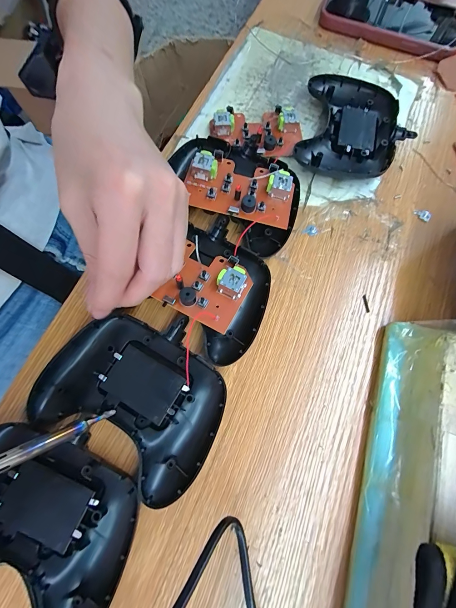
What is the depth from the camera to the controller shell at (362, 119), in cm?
28.6
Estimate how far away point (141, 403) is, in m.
0.20
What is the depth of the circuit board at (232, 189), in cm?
23.9
